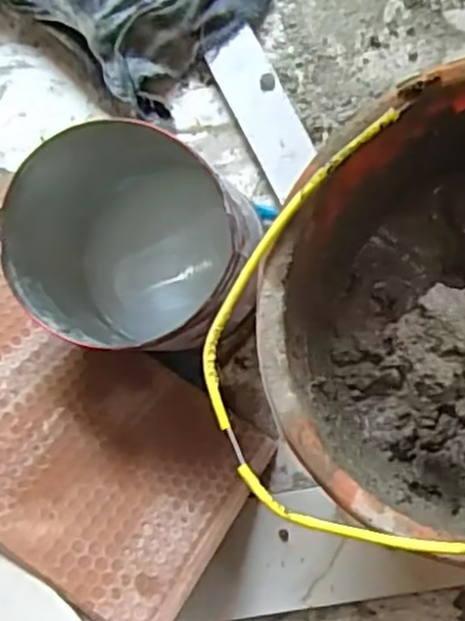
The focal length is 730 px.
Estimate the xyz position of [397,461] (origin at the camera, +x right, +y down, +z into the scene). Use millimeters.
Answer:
(105, 95, 453)

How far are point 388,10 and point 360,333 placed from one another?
0.300 m

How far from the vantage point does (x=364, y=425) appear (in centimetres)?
45.7

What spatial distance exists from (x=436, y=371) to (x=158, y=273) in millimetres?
281

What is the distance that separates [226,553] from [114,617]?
0.135 metres

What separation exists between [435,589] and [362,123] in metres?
0.361

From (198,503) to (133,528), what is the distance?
0.051m

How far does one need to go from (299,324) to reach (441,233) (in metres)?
0.151

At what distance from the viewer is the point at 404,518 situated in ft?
1.209

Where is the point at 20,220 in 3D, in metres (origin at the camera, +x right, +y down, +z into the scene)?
(-0.137, -0.058, 0.482)

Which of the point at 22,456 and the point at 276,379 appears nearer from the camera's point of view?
the point at 276,379

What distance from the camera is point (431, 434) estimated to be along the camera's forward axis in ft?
1.503

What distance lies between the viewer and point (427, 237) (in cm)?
50.4

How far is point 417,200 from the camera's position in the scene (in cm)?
49.9

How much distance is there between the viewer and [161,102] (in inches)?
24.36

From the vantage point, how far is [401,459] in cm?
45.2

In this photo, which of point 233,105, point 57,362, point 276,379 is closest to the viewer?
point 276,379

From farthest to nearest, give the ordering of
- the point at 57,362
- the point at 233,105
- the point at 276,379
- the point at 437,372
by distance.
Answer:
the point at 233,105, the point at 57,362, the point at 276,379, the point at 437,372

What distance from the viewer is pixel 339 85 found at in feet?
1.963

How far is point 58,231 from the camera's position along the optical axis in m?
0.523

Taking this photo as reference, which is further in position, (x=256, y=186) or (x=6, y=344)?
(x=256, y=186)

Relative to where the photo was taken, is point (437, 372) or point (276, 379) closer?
point (437, 372)

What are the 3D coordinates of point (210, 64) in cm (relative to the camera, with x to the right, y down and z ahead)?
(-1.7, -20.5, 60.8)
